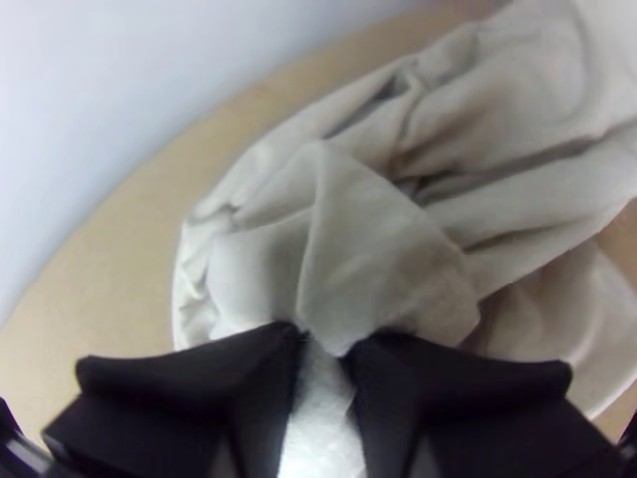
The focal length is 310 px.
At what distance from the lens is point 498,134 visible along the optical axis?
0.15 metres

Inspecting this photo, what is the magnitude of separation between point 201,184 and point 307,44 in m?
0.28

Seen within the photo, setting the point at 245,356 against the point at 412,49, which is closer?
the point at 245,356

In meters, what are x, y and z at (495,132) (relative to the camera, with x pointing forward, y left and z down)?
(0.150, -0.103, -0.063)

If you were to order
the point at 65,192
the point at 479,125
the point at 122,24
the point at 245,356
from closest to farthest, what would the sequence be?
the point at 245,356 → the point at 479,125 → the point at 122,24 → the point at 65,192

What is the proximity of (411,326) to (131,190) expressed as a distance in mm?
230

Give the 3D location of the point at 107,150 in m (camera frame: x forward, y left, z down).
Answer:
(0.278, 0.242, -0.103)

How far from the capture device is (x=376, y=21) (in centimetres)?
38.1

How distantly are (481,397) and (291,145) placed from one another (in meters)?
0.16

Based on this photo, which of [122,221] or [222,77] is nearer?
[122,221]

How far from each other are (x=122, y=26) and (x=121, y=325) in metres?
0.28

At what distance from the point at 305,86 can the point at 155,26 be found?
0.599 ft

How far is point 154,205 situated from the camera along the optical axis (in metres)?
0.20

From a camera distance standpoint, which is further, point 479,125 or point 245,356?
point 479,125

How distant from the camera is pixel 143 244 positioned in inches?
7.31

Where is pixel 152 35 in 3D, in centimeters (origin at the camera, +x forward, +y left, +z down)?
(22.9, 17.1, -21.0)

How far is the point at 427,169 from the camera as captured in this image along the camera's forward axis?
6.33 inches

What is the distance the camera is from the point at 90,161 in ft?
0.89

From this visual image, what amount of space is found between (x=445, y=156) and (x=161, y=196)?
192 millimetres

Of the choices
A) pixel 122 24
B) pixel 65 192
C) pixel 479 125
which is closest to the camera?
pixel 479 125

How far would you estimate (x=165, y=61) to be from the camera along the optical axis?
26.0 centimetres

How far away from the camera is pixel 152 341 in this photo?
15.3 centimetres

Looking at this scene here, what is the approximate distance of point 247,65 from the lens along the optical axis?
0.33 metres
